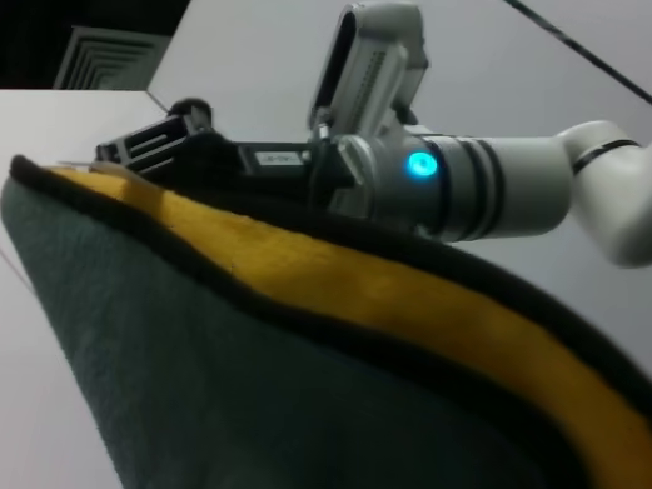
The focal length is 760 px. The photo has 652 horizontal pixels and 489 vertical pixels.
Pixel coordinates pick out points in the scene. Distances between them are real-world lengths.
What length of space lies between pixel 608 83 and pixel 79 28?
173.4 cm

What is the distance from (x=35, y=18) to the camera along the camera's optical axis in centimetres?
199.8

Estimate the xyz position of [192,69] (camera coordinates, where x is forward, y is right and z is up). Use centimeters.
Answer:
(103.3, -18.1, 23.8)

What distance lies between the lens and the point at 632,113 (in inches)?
29.63

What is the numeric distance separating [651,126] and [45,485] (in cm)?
61.8

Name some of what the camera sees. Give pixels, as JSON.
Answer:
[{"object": "towel", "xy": [288, 423]}]

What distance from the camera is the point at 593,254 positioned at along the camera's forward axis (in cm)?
77.8

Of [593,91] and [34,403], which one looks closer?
[34,403]

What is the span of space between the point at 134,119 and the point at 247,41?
0.580ft

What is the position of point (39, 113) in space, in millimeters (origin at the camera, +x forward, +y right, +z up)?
(893, -336, 154)

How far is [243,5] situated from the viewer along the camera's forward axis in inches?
38.51

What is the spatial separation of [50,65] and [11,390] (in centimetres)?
176.2

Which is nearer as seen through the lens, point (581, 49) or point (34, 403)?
point (34, 403)

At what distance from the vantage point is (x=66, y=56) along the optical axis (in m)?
2.175

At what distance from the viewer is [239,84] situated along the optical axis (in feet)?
3.255

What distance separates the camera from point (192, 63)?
1.031 m

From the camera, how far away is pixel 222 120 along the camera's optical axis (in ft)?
3.320
